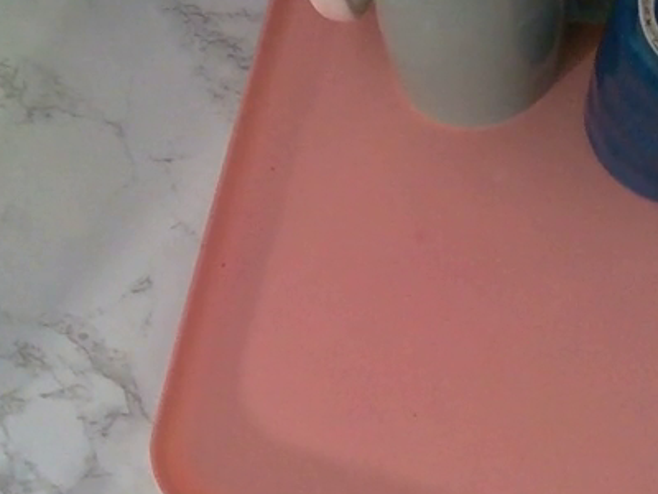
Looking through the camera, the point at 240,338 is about 32.1 centimeters away.
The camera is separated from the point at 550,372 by 27.7 centimeters.
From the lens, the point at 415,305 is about 30.1 centimeters away.
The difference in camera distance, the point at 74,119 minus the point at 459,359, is 9.9 centimeters.
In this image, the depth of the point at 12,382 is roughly 35.9 centimeters.
